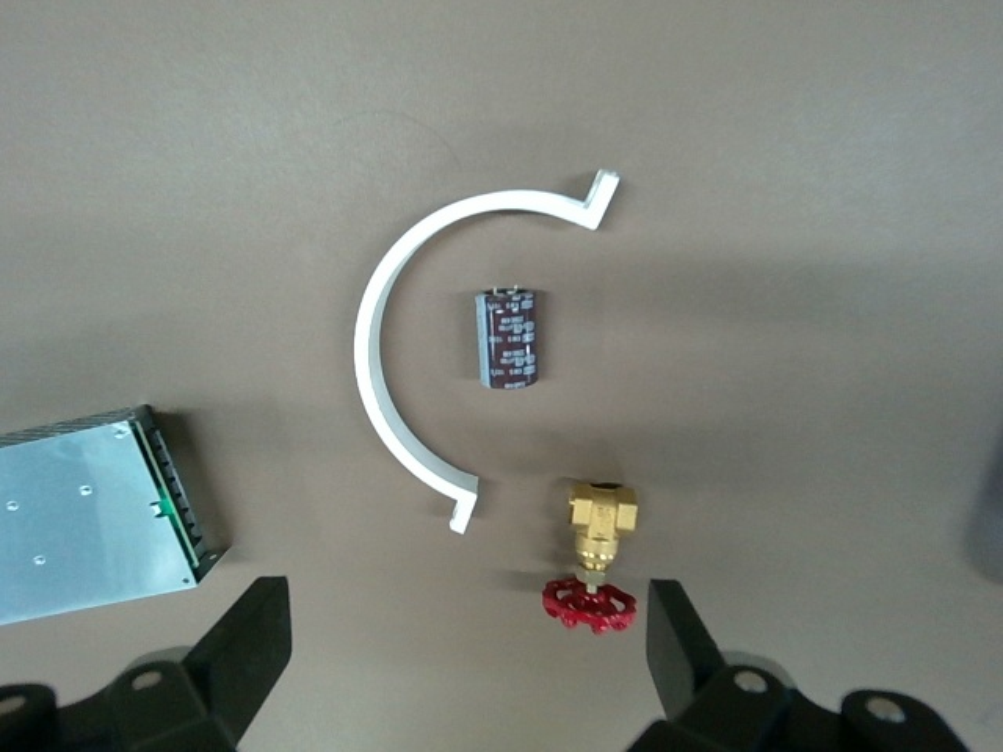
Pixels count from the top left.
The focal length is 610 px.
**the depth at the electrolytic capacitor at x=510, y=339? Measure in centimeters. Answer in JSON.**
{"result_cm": 29.2}

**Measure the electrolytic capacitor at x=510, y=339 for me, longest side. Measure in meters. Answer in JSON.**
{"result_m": 0.049}

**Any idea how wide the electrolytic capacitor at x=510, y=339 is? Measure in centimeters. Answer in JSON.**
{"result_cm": 2.8}

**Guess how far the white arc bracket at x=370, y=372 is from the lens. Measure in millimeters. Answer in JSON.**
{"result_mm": 306}

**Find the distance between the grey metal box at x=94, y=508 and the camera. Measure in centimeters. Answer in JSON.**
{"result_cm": 31.2}

